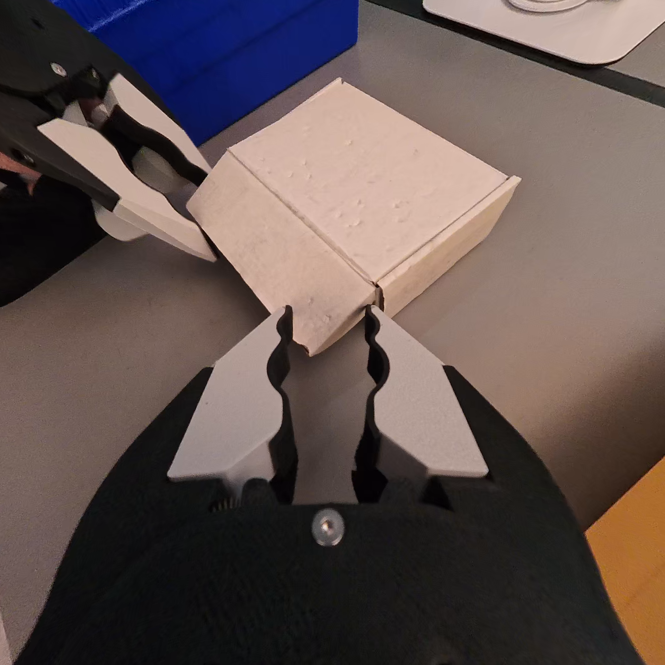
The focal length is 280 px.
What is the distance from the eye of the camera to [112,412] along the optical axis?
19.7cm

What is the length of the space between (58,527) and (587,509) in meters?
0.304

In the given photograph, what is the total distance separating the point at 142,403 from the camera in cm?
19.7

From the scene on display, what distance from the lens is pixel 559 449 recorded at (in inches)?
6.02

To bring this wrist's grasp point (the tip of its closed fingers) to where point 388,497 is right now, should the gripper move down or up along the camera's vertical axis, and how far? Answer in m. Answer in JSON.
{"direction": "down", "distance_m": 0.047}

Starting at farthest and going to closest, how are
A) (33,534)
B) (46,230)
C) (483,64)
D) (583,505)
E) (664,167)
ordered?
(483,64), (46,230), (664,167), (33,534), (583,505)

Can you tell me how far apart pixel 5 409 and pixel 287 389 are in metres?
0.218

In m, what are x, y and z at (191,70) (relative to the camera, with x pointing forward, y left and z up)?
(0.241, 0.122, 0.226)

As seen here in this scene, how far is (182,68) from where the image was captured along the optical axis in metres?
0.235

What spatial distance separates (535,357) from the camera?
17.2cm

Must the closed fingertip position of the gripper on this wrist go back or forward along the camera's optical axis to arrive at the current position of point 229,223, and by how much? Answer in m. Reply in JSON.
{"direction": "forward", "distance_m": 0.029}

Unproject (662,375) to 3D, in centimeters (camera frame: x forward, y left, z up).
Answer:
(15.9, -18.7, -2.4)

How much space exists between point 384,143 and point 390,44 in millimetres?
241

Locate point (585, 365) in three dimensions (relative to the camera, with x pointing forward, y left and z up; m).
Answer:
(0.166, -0.151, -0.019)

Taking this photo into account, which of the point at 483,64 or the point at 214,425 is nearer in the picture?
the point at 214,425

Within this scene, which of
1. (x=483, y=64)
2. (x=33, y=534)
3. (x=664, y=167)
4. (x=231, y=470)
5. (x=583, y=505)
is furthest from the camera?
(x=483, y=64)

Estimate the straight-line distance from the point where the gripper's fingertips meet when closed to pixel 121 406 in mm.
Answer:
168

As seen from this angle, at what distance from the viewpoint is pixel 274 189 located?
0.572 ft

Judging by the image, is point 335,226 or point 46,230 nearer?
point 335,226

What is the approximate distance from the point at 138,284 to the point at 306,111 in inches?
7.50

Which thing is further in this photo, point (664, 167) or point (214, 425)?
point (664, 167)

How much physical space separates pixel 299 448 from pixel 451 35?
43.7 centimetres

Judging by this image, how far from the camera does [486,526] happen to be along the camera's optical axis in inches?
2.10

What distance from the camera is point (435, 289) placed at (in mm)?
198

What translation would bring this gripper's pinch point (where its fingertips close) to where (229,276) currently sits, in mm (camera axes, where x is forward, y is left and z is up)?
(73, 82, 33)

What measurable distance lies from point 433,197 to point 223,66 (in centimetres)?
24.7

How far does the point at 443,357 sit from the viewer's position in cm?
18.0
